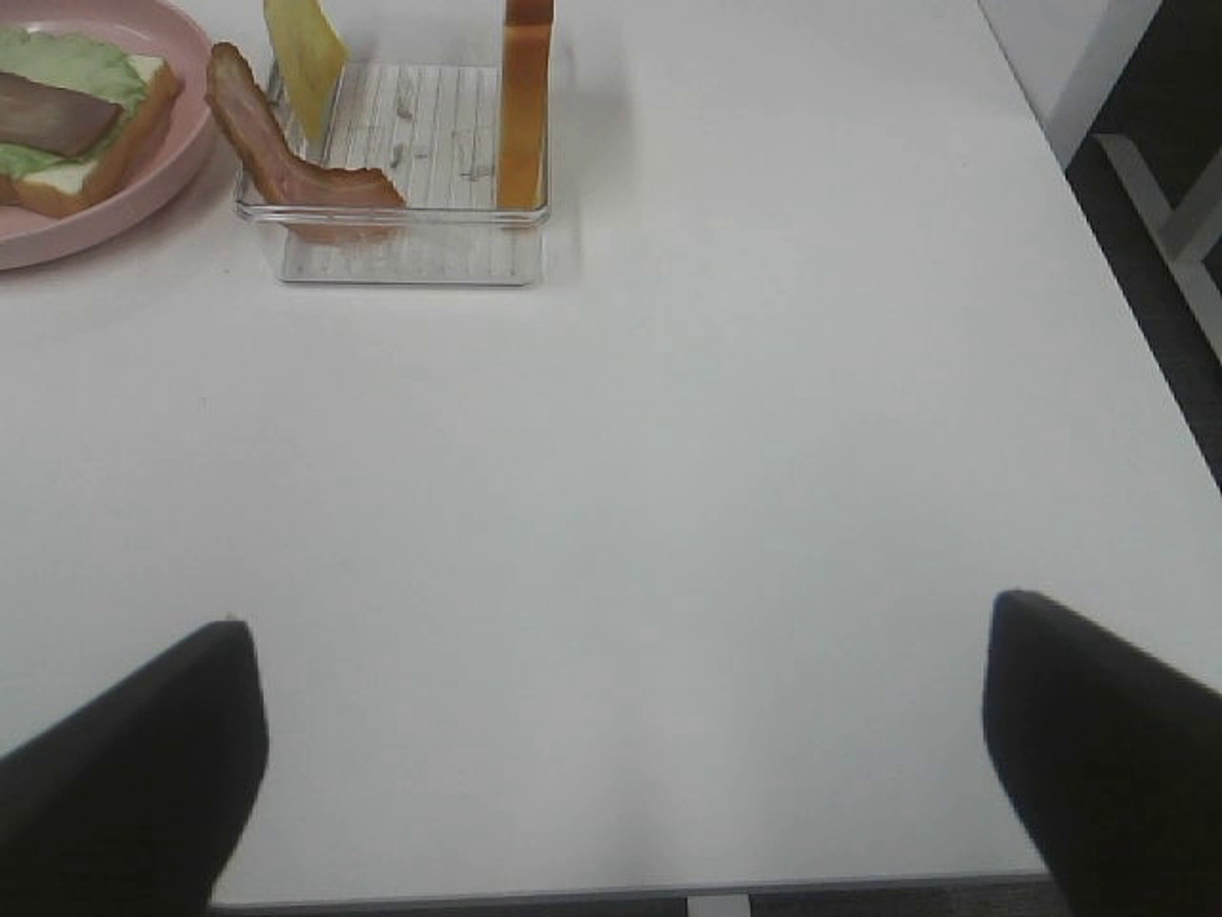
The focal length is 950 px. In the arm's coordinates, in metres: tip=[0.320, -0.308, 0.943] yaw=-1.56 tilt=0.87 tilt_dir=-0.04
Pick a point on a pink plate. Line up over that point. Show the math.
Pink plate: pixel (155, 176)
Where the gripper would land: (555, 846)
Gap right in the picture ≈ -0.186 m
Gap up in the picture ≈ 0.276 m
Picture right, in the arm's axes = (cos(yaw), sin(yaw)) = (cos(-1.56), sin(-1.56)) = (0.011, -1.000)
Picture up, in the arm's axes = (-sin(yaw), cos(yaw)) = (1.000, 0.011)
Move = gap right * picture right + gap up * picture up = -0.186 * (0.011, -1.000) + 0.276 * (1.000, 0.011) = (0.274, 0.189) m
New position = tip + move = (0.320, -0.308) + (0.274, 0.189) = (0.594, -0.119) m
Length of the move = sqrt(0.274^2 + 0.189^2) = 0.333 m
Lined up already (within 0.02 m)? 0.333 >= 0.02, so no
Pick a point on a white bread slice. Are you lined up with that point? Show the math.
White bread slice: pixel (65, 190)
Where the gripper would land: (555, 846)
Gap right in the picture ≈ -0.226 m
Gap up in the picture ≈ 0.271 m
Picture right, in the arm's axes = (cos(yaw), sin(yaw)) = (cos(-1.56), sin(-1.56)) = (0.011, -1.000)
Picture up, in the arm's axes = (-sin(yaw), cos(yaw)) = (1.000, 0.011)
Move = gap right * picture right + gap up * picture up = -0.226 * (0.011, -1.000) + 0.271 * (1.000, 0.011) = (0.269, 0.229) m
New position = tip + move = (0.320, -0.308) + (0.269, 0.229) = (0.589, -0.079) m
Length of the move = sqrt(0.269^2 + 0.229^2) = 0.353 m
Lined up (within 0.02 m)? 0.353 >= 0.02, so no
